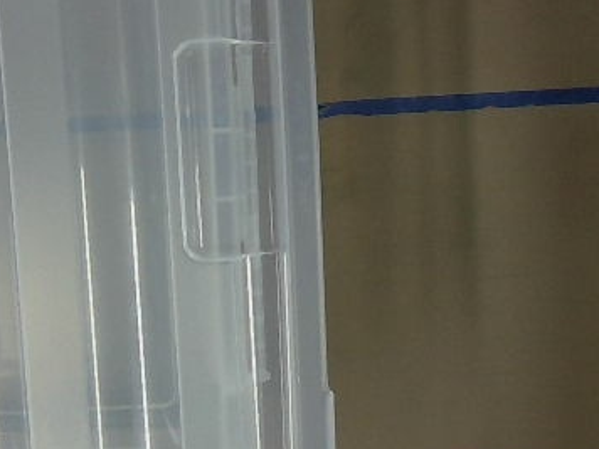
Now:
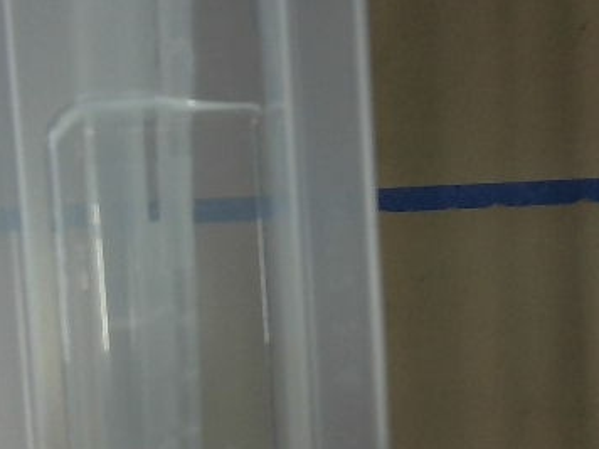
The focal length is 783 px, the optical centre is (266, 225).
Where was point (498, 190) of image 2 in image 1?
[430, 101]
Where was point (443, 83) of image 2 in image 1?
[393, 29]
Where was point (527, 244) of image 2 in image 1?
[449, 137]
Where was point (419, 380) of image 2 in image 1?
[379, 229]
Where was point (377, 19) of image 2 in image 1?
out of view
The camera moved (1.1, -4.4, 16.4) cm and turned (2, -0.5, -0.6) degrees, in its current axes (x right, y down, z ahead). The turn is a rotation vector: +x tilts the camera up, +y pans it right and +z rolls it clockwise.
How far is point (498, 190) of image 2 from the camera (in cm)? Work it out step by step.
In image 1: (430, 101)
Lens distortion: small
With the camera's turn undone = (430, 101) rotated by (-2, 0.5, 0.6) degrees = (437, 130)
Parallax in x = 437 − 498 = -61 px
Pixels from centre = 437 − 266 = 171 px
Depth = (focal length × move right − pixels from centre × move ahead) ÷ parallax = (783 × 1.1 − 171 × 16.4) ÷ (-61) = (861.3 − 2804.4) ÷ (-61) = -1943.1 ÷ (-61) = 31.9 cm
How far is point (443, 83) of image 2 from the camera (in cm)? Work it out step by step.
In image 1: (393, 29)
Lens distortion: small
With the camera's turn undone = (393, 29) rotated by (-2, 0.5, 0.6) degrees = (401, 59)
Parallax in x = 401 − 443 = -42 px
Pixels from centre = 401 − 266 = 135 px
Depth = (focal length × move right − pixels from centre × move ahead) ÷ parallax = (783 × 1.1 − 135 × 16.4) ÷ (-42) = (861.3 − 2214) ÷ (-42) = -1352.7 ÷ (-42) = 32.2 cm
